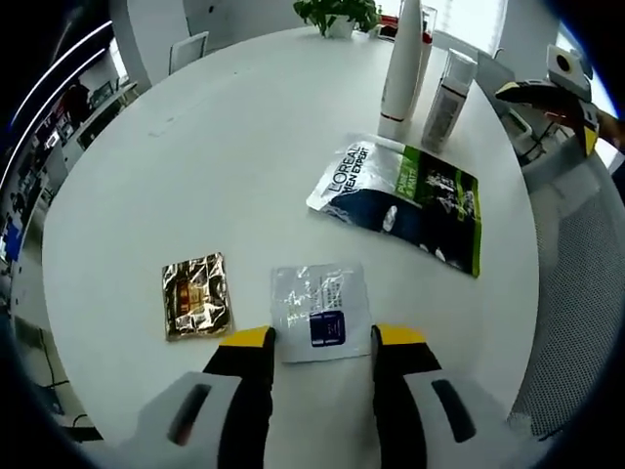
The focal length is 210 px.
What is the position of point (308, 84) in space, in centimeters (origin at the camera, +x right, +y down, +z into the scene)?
(-1.5, -25.2, 28.2)

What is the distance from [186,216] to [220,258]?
6.2 cm

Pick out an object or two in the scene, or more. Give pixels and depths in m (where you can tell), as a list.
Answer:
- smaller clear-capped bottle (448, 98)
- tall white bottle (402, 67): 0.124 m
- mesh chair (576, 293)
- round white table (196, 156): 0.204 m
- white sachet (319, 310): 0.130 m
- gold sachet (196, 293): 0.133 m

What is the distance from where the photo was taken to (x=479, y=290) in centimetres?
12.9

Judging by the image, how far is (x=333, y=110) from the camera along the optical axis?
236 mm

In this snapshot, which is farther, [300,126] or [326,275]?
[300,126]

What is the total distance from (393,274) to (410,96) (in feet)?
0.550

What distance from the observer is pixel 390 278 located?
13.8cm

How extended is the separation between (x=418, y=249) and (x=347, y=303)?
0.070 meters

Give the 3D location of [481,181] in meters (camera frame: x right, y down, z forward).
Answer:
(0.198, -0.063, 0.183)

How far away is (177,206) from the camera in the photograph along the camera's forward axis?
172 mm

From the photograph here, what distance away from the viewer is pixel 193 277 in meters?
0.139

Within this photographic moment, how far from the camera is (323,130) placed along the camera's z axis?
214 mm

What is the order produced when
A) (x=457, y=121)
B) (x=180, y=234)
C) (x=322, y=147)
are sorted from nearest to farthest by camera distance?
1. (x=180, y=234)
2. (x=322, y=147)
3. (x=457, y=121)

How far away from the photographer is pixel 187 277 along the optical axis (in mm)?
139

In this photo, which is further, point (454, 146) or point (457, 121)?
point (457, 121)

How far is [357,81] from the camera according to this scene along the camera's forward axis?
0.291 m

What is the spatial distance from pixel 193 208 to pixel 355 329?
0.172 metres
